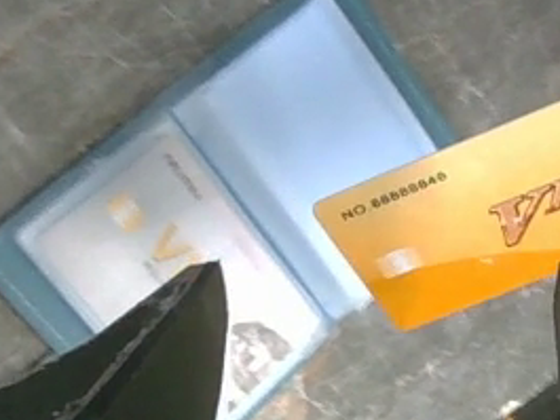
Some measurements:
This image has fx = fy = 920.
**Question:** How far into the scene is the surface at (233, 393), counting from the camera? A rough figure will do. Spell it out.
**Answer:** Thirty-one centimetres

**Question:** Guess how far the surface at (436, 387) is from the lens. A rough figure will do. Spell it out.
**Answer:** Thirty-six centimetres

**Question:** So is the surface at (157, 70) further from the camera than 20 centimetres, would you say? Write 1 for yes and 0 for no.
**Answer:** 1

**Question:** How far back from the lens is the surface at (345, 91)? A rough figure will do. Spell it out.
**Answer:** Thirty-two centimetres

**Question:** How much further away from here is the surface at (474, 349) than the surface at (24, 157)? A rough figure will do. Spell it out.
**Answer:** Seven centimetres

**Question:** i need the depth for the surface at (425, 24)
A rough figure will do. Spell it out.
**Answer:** Thirty-six centimetres

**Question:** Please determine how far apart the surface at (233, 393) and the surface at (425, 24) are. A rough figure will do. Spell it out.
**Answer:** Sixteen centimetres

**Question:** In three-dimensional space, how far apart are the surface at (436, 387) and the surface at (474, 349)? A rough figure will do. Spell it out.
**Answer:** Two centimetres

